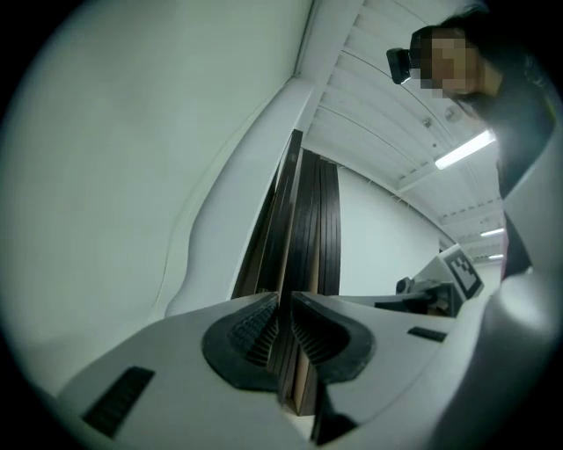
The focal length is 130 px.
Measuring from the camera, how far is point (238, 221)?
49.2 centimetres

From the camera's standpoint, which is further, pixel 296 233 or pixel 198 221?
pixel 296 233

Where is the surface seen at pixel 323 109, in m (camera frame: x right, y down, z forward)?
(0.521, -1.535, 1.375)

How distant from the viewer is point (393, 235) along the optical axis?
201.9 centimetres

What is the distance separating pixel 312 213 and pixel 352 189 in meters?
1.749

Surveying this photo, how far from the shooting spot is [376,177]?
2.020 metres

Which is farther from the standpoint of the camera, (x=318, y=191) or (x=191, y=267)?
(x=318, y=191)

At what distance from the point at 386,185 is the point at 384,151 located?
0.692 m

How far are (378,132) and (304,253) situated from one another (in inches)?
78.82

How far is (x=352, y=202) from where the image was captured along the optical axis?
200.3cm

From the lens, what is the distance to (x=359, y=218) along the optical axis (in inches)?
76.85

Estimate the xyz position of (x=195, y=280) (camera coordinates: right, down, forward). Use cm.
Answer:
(-32.5, 20.5, 41.7)

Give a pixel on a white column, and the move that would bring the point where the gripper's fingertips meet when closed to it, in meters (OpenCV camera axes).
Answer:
(250, 211), offset (-0.139, -0.109, 0.398)

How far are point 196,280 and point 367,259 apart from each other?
213.7 centimetres

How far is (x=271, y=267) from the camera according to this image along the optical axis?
21.20 inches

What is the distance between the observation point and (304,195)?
30.25 inches

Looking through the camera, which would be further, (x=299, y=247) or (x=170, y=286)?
(x=299, y=247)

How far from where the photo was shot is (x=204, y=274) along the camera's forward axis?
42.9cm
